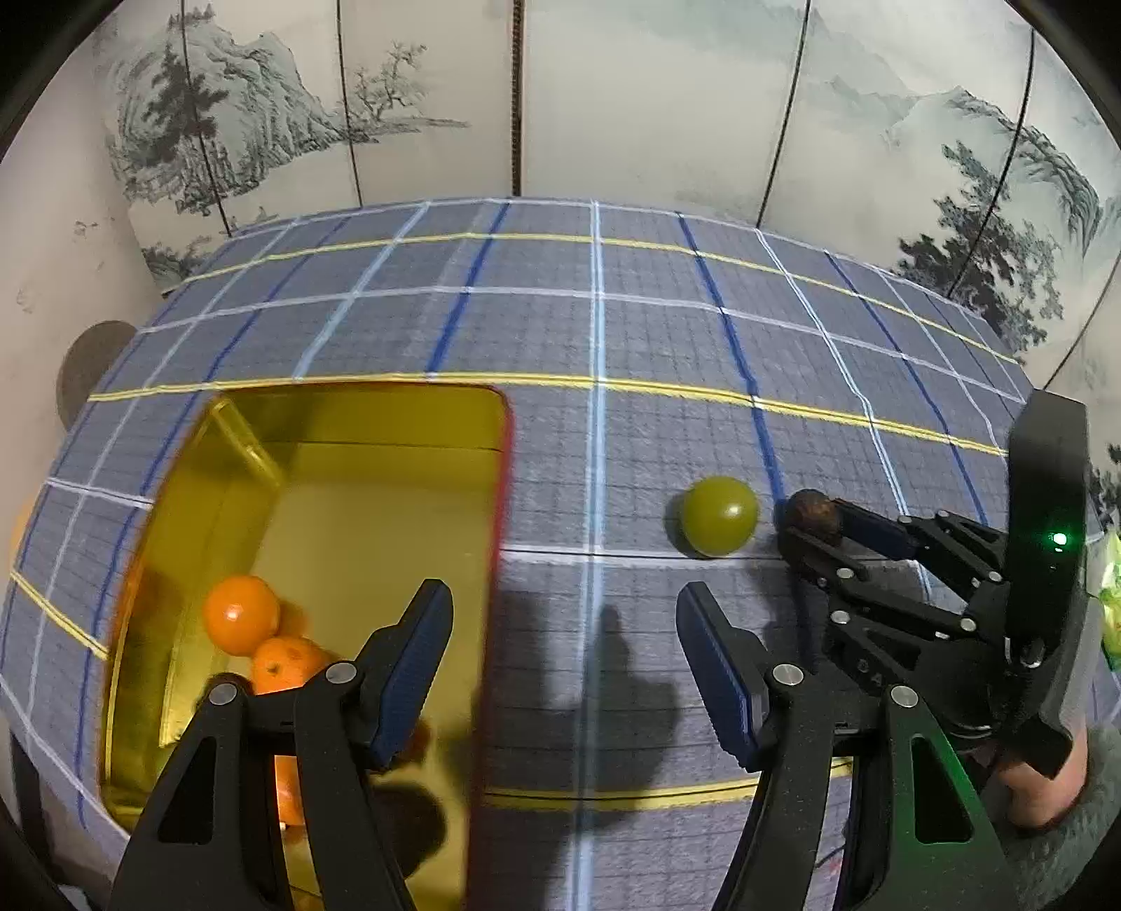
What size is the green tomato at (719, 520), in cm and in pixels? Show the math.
Physical size ≈ 3.6 cm
Edges: (719, 476), (719, 556)
Apparent size = 556 - 476 = 80 px
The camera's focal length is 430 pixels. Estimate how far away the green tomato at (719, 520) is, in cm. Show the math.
Distance from the camera = focal length · physical size / apparent size = 430 · 3.6 / 80 = 19.4 cm
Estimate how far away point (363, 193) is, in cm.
83.9
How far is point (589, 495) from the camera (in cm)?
21.3
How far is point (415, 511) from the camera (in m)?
0.201
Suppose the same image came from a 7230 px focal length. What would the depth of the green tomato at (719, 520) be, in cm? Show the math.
Distance from the camera = focal length · physical size / apparent size = 7230 · 3.6 / 80 = 325.4 cm
